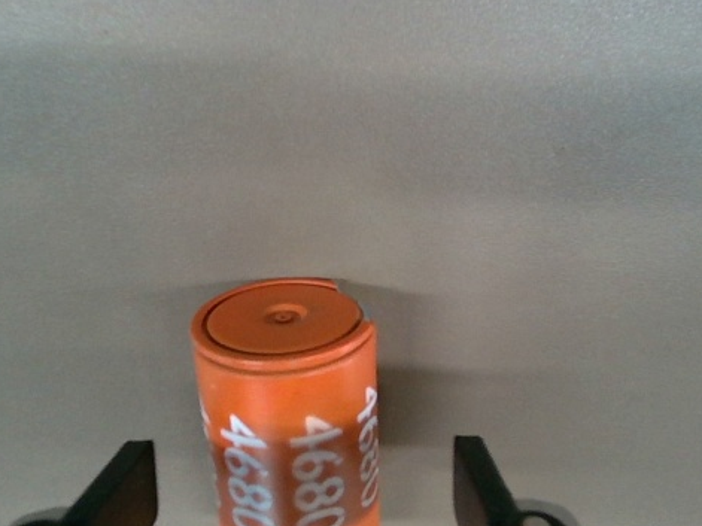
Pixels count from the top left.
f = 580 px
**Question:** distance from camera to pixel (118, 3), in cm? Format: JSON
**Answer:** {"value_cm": 13.4}

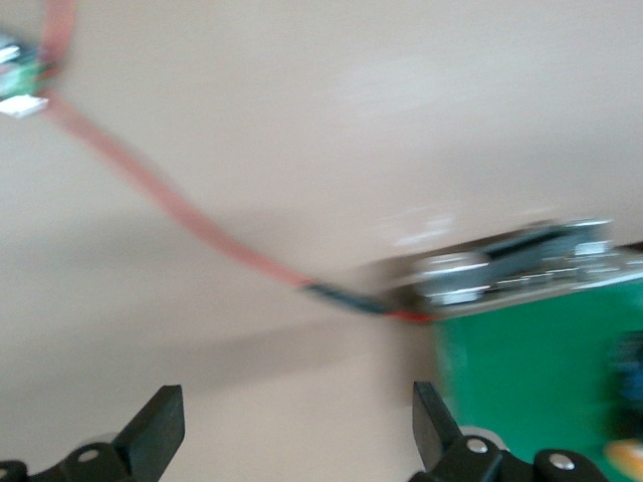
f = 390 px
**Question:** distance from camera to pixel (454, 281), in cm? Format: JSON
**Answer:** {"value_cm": 20.7}

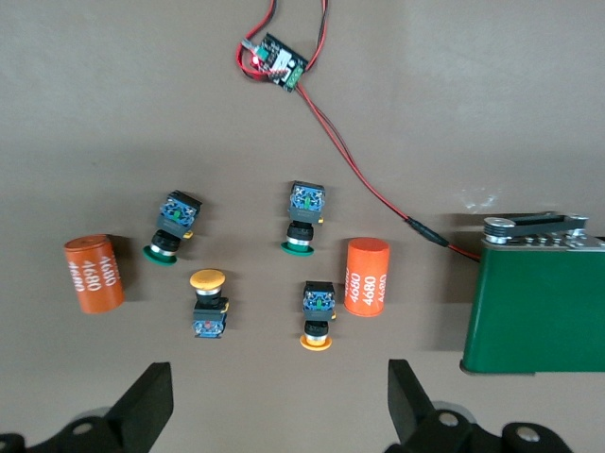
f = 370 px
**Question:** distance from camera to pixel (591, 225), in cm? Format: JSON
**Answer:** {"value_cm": 43.2}

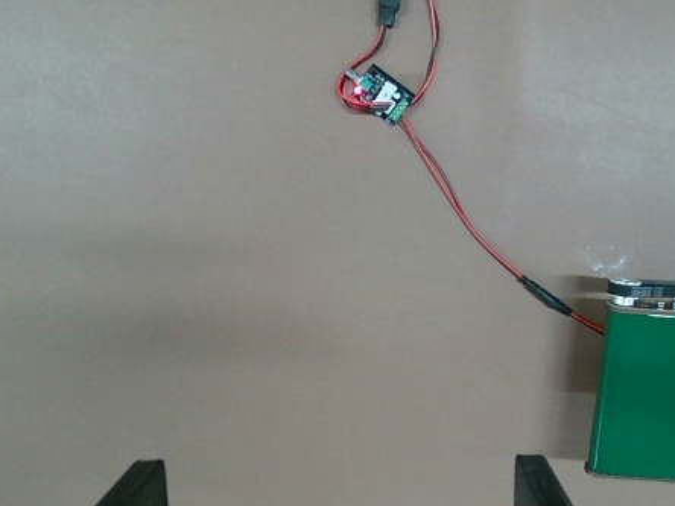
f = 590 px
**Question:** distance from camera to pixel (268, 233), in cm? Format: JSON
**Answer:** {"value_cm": 57.4}

